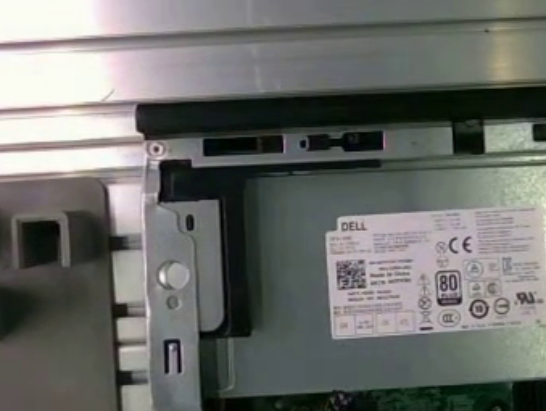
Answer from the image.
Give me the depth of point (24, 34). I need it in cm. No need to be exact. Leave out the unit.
38

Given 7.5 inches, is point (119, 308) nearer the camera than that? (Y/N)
N

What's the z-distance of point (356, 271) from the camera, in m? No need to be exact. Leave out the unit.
0.22

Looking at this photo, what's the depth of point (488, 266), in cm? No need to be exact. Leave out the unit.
22

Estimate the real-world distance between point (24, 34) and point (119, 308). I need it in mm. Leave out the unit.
172

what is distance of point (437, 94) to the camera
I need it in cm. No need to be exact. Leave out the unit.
21

